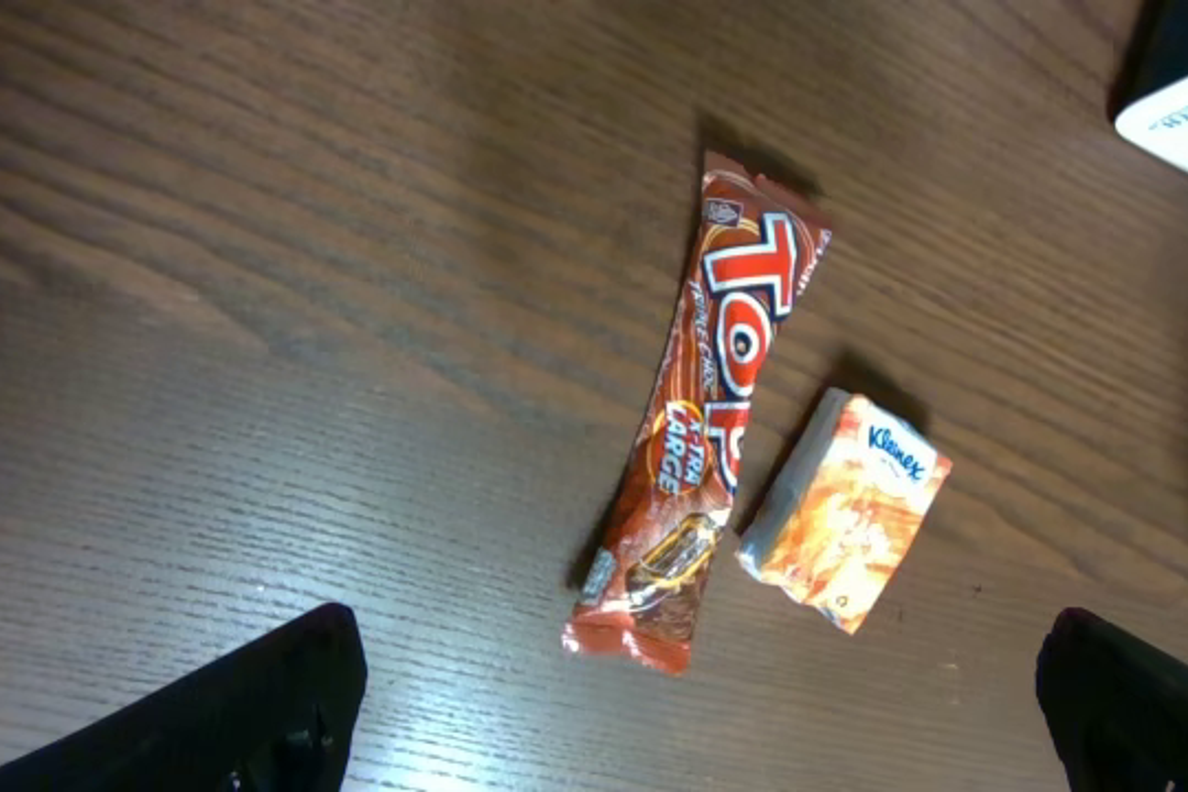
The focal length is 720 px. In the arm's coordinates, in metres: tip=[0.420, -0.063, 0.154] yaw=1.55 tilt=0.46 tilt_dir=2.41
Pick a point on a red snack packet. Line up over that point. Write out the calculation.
Red snack packet: pixel (762, 240)
Spot straight below the gripper: (549, 445)
Offset right in the picture ≈ 0.064 m
Offset up in the picture ≈ 0.068 m
Picture right, in the arm's axes = (cos(yaw), sin(yaw)) = (cos(1.55), sin(1.55)) = (0.021, 1.000)
Picture up, in the arm's axes = (-sin(yaw), cos(yaw)) = (-1.000, 0.021)
Move = offset right × picture right + offset up × picture up = 0.064 × (0.021, 1.000) + 0.068 × (-1.000, 0.021) = (-0.067, 0.065) m
New position = tip + move = (0.420, -0.063) + (-0.067, 0.065) = (0.353, 0.002) m
Length of the move = √((-0.067)² + 0.065²) = 0.093 m
Lined up before moving (within 0.02 m)? 0.093 ≥ 0.02, so no
